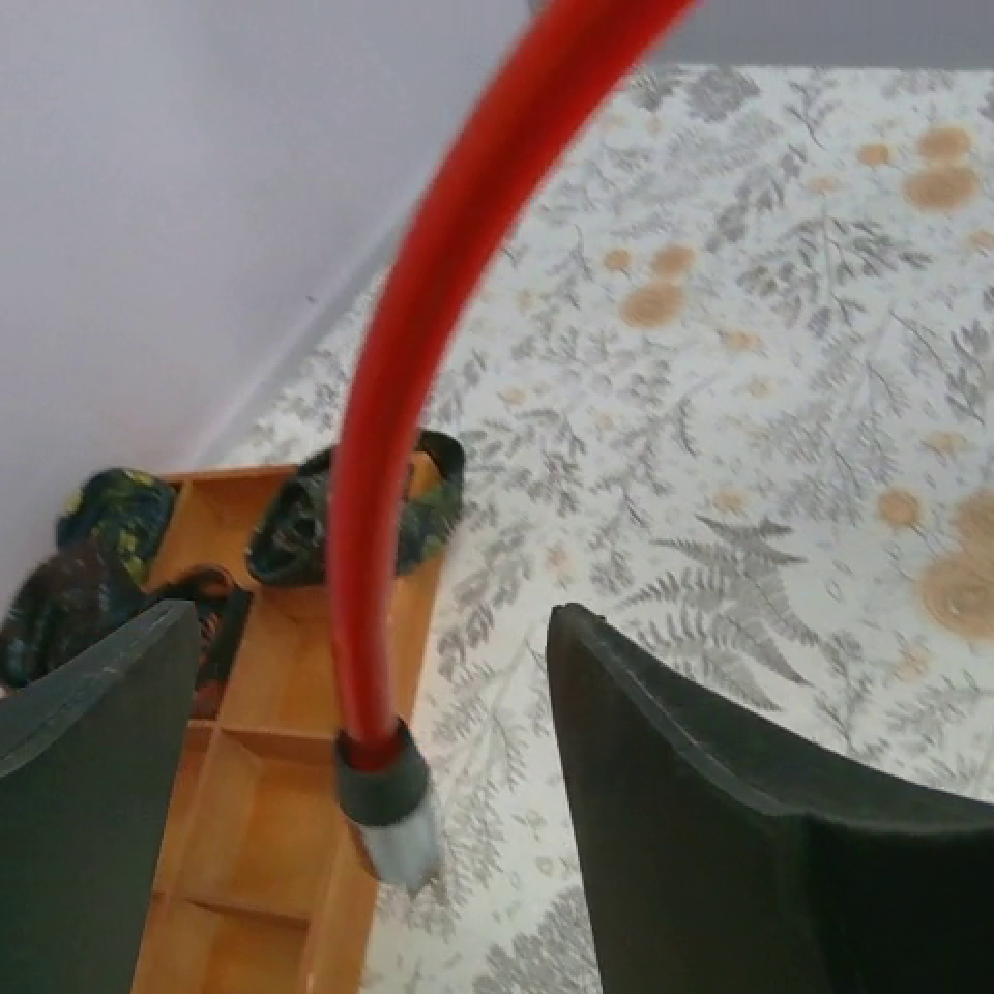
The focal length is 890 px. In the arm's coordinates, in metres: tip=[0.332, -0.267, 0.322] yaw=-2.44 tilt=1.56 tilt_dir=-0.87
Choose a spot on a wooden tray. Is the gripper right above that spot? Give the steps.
Wooden tray: pixel (261, 901)
Spot straight below the gripper: (678, 981)
Error right in the picture: about -0.198 m
Error up in the picture: about 0.052 m
Picture right, in the arm's axes = (cos(yaw), sin(yaw)) = (cos(-2.44), sin(-2.44)) = (-0.764, -0.645)
Picture up, in the arm's axes = (-sin(yaw), cos(yaw)) = (0.645, -0.764)
Move = error right * picture right + error up * picture up = -0.198 * (-0.764, -0.645) + 0.052 * (0.645, -0.764) = (0.185, 0.088) m
Target = tip + move = (0.332, -0.267) + (0.185, 0.088) = (0.517, -0.179) m
Length of the move = sqrt(0.185^2 + 0.088^2) = 0.205 m
Lined up (within 0.02 m)? 0.205 >= 0.02, so no
